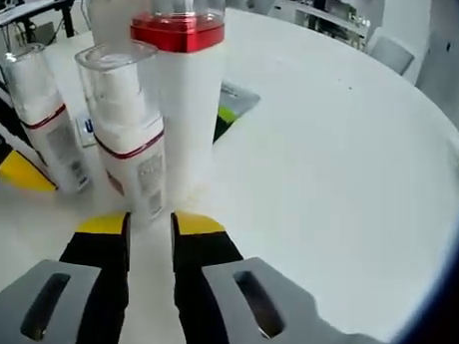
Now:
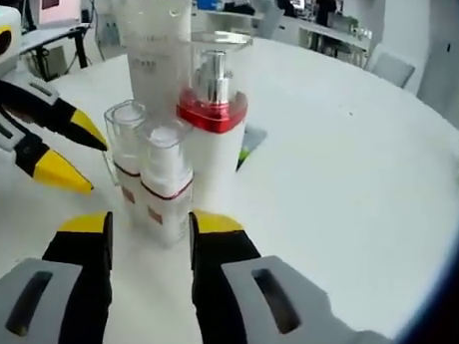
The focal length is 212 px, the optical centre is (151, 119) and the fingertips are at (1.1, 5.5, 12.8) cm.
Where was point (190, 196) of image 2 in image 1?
[161, 157]
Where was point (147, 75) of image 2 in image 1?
[104, 4]
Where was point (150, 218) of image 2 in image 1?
[110, 187]
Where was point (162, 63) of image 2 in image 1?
out of view
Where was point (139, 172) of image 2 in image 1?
[92, 121]
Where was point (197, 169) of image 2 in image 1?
[166, 113]
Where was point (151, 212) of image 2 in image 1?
[110, 178]
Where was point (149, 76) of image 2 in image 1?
[106, 5]
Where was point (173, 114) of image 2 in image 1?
[129, 38]
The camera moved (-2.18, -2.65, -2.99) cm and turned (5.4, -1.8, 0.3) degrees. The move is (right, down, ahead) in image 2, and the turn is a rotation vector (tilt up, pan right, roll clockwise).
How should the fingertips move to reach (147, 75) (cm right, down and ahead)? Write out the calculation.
Match in image 1: (104, 4)
Lens distortion: too large to triangulate
Estimated depth ~ 14.9 cm
Right of the camera = (x - centre x) * depth / focal length = (147 - 151) * 14.9 / 212 = -0.3 cm
Down from the camera = (y - centre y) * depth / focal length = (75 - 119) * 14.9 / 212 = -3.1 cm
From the fingertips = (right, down, depth) - fingertips = (-0.3, -3.1, 14.9) - (1.1, 5.5, 12.8) = (-1.4, -8.6, 2.1) cm
Between the fingers? no
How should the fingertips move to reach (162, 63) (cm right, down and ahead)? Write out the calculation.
Match in image 1: out of view, so can't triangulate
Estimated depth ~ 13.6 cm
Right of the camera = (x - centre x) * depth / focal length = (162 - 151) * 13.6 / 212 = 0.7 cm
Down from the camera = (y - centre y) * depth / focal length = (63 - 119) * 13.6 / 212 = -3.6 cm
From the fingertips = (right, down, depth) - fingertips = (0.7, -3.6, 13.6) - (1.1, 5.5, 12.8) = (-0.4, -9.1, 0.8) cm
Between the fingers? no
